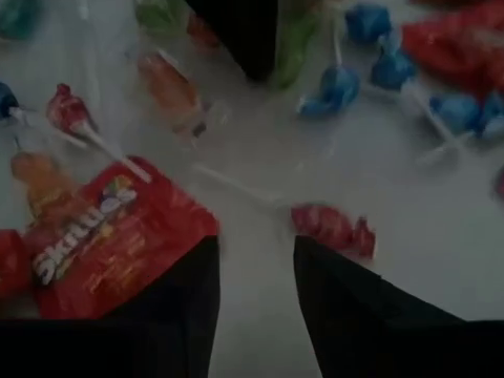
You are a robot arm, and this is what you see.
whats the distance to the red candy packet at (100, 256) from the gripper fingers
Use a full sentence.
The distance separating the red candy packet at (100, 256) from the fingertips is 0.076 m.
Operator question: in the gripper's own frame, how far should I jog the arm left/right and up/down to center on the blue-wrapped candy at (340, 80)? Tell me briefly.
Move the gripper 0.051 m right and 0.047 m up.
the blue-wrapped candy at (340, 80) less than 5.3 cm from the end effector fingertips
nope
